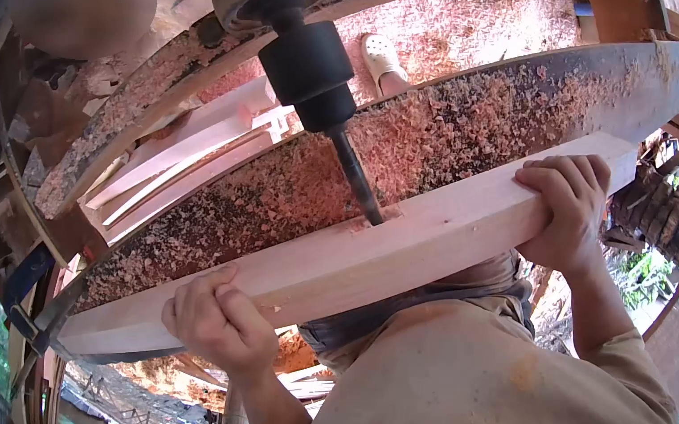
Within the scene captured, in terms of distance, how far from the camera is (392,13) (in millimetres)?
659

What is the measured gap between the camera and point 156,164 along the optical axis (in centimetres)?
70.1

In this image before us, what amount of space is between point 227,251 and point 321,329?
0.216m

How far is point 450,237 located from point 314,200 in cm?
14.2

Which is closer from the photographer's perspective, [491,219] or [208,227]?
[491,219]

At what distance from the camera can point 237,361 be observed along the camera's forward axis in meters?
0.208

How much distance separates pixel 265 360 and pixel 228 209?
0.528 feet

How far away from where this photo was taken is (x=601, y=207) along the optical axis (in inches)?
7.10

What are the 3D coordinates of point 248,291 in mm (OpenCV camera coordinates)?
(-84, 72, 234)

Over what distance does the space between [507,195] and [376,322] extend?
0.906ft

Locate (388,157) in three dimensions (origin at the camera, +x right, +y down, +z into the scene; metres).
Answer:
(0.049, -0.055, 0.269)

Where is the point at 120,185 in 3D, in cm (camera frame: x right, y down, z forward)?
(-74.2, -8.7, 69.8)

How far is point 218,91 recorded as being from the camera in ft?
2.443

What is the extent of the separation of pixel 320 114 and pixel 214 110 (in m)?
0.546

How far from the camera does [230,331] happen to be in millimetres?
207

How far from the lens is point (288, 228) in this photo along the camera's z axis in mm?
300

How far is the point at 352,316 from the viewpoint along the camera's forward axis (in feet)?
1.308

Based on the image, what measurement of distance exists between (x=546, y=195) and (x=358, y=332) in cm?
33.8

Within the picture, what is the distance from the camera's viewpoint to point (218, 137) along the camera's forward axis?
628 mm
